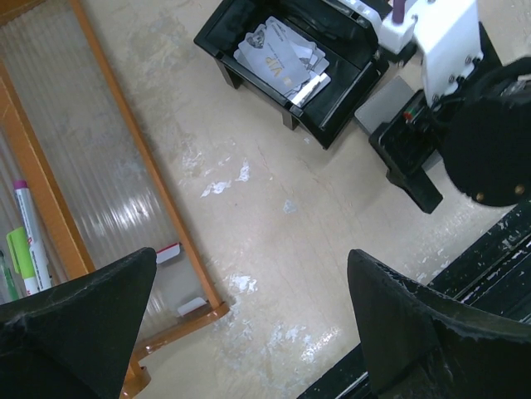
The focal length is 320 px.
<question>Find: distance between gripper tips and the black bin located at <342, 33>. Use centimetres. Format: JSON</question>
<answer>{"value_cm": 31.1}</answer>
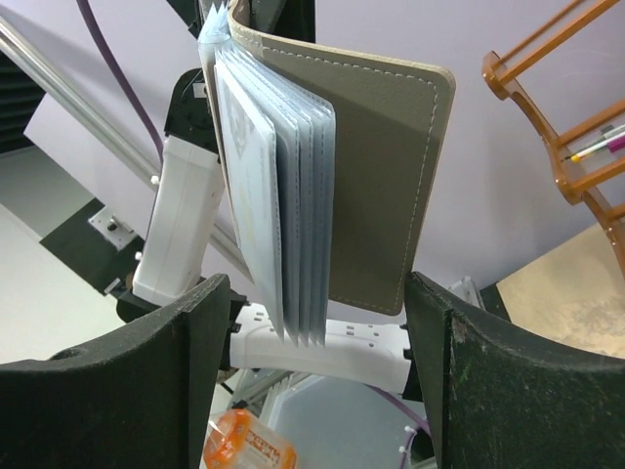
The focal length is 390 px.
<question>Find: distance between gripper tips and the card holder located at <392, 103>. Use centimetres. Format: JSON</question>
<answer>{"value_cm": 7.1}</answer>
